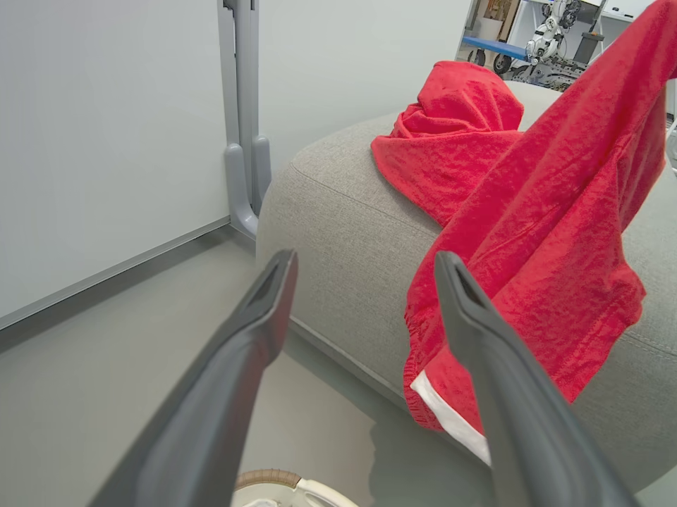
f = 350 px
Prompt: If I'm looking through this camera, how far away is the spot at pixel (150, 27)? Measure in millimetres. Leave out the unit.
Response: 445

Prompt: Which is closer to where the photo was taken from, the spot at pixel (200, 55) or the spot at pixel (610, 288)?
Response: spot at pixel (610, 288)

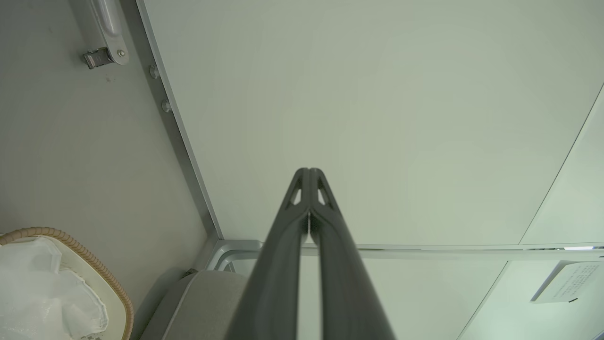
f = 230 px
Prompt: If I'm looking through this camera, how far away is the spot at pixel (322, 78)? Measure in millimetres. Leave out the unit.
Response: 545

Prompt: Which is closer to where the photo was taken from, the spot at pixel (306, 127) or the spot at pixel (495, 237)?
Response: spot at pixel (306, 127)

